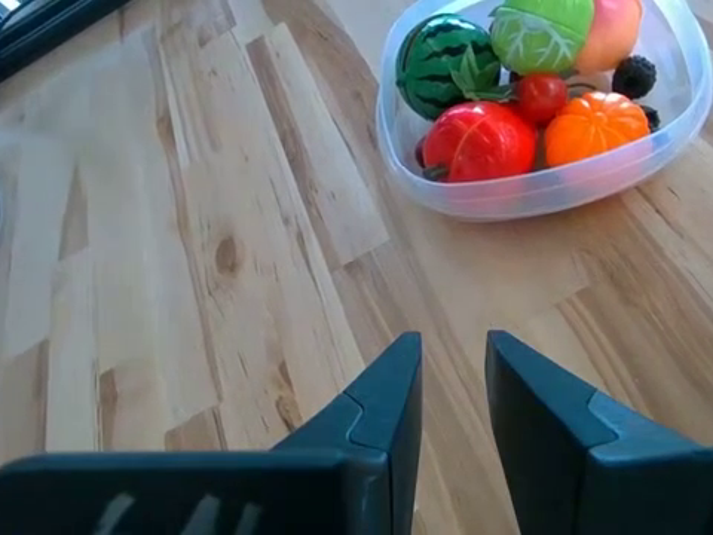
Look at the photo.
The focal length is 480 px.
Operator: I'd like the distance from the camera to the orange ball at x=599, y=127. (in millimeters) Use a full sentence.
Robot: The orange ball at x=599, y=127 sits 254 mm from the camera.
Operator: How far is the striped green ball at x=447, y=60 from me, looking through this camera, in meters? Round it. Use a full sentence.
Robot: Measured from the camera, the striped green ball at x=447, y=60 is 0.27 m away.
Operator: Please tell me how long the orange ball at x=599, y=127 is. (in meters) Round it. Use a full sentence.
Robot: The estimate for the length of the orange ball at x=599, y=127 is 0.05 m.
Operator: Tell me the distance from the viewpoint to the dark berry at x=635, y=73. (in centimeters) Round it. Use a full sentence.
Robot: The estimated depth of the dark berry at x=635, y=73 from the camera is 28 cm.
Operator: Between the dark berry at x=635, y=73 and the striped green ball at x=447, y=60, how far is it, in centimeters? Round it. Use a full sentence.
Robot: The distance from the striped green ball at x=447, y=60 to the dark berry at x=635, y=73 is 11 cm.
